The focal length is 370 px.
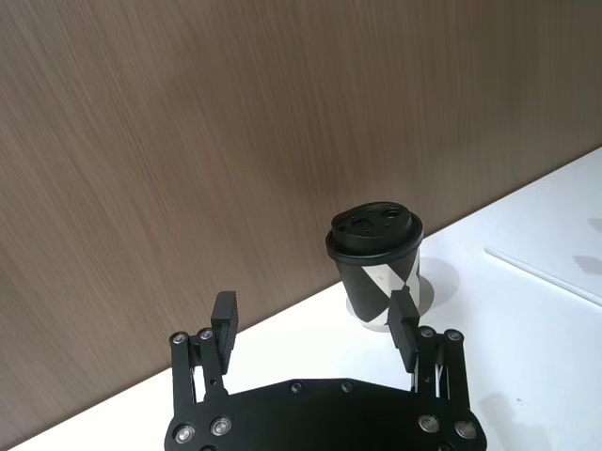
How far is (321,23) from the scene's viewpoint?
353mm

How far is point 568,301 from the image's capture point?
1.100 ft

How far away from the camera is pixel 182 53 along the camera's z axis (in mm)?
312

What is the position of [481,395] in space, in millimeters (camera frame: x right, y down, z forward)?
(136, 126, 276)

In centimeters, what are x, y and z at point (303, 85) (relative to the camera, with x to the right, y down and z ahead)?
(0.3, -14.1, 36.5)

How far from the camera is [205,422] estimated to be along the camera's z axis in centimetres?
11.5

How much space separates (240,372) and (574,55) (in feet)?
1.966

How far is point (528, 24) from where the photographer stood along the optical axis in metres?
0.458

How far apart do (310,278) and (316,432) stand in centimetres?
32.7

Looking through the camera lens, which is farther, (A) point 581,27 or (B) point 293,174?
(A) point 581,27

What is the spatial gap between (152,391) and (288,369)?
143 mm

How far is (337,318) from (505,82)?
0.370 m

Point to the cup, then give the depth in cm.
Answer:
(376, 268), 31.2 cm

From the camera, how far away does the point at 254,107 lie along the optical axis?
13.84 inches

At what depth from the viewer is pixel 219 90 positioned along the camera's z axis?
1.094 ft

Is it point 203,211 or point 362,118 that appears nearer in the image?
point 203,211

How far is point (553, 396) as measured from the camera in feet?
0.857

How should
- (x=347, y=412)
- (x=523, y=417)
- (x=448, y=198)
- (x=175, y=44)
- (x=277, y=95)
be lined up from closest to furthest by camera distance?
(x=347, y=412), (x=523, y=417), (x=175, y=44), (x=277, y=95), (x=448, y=198)
